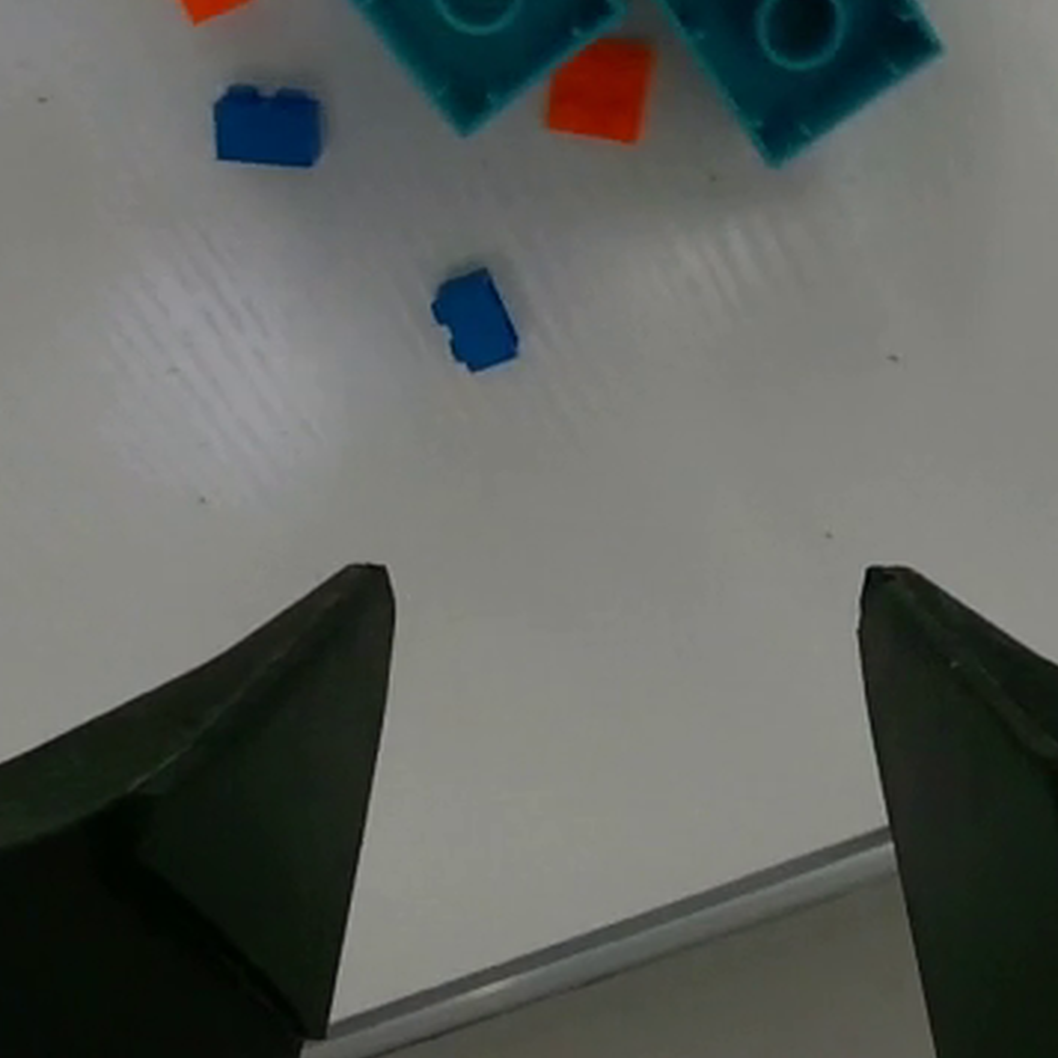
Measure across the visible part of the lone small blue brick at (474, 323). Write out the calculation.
True span ≈ 1.8 cm
Endpoints: (454, 278), (495, 367)
Span in the image = √((495 − 454)² + (367 − 278)²) = 98 px
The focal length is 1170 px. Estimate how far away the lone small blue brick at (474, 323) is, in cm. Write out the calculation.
Depth = focal length × true span ÷ span in the image = 1170 × 1.8 ÷ 98 = 21.5 cm
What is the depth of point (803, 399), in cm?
22.8
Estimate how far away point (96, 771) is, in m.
0.09
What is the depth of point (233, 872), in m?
0.09
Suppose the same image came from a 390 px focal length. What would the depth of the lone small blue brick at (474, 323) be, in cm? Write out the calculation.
Depth = focal length × true span ÷ span in the image = 390 × 1.8 ÷ 98 = 7.2 cm
